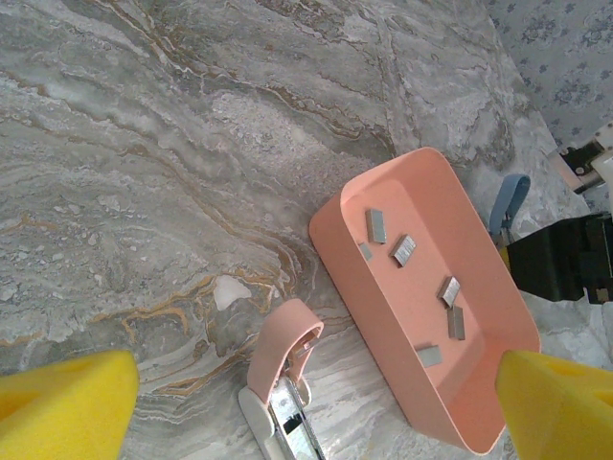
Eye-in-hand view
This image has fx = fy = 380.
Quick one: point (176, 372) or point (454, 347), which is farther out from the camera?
point (454, 347)
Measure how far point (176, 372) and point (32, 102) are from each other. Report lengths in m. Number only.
0.148
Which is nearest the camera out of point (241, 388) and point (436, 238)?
point (241, 388)
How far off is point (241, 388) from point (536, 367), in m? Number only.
0.153
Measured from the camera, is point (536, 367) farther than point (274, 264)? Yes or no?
No
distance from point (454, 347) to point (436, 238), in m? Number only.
0.088
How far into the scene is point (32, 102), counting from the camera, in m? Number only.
0.180
